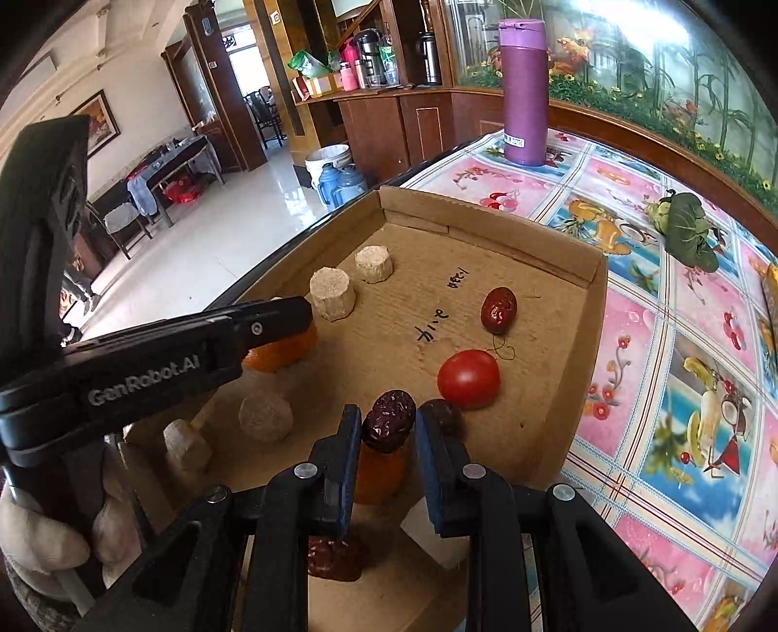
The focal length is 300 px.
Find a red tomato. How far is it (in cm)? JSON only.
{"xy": [468, 378], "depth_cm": 13.8}
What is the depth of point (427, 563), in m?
0.109
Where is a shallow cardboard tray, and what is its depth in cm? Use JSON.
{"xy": [486, 229], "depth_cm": 21.4}
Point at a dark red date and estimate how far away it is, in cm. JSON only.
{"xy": [389, 420], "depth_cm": 11.8}
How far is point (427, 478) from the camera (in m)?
0.086
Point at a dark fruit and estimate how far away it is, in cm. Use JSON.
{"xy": [445, 416], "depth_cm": 13.4}
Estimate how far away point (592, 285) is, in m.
0.177
